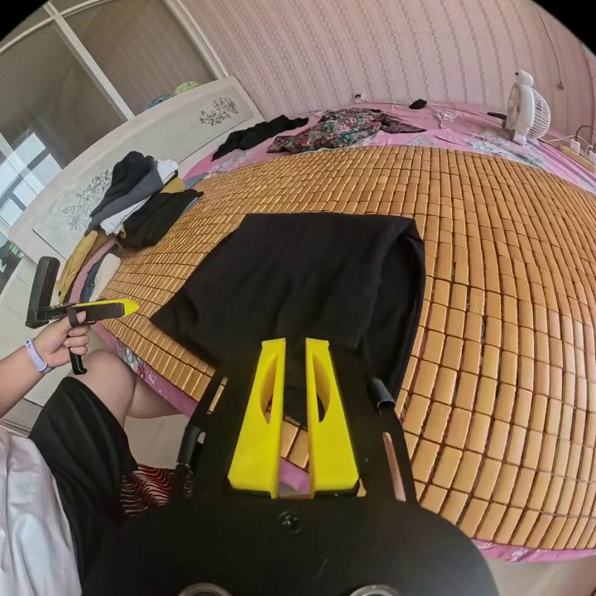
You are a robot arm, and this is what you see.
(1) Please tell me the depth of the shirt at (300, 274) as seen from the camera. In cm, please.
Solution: 35.9 cm
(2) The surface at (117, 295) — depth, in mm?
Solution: 621 mm
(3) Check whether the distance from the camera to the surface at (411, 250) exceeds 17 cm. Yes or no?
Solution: yes
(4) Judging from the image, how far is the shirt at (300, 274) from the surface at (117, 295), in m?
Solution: 0.642 m
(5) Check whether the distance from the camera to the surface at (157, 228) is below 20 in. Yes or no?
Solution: no
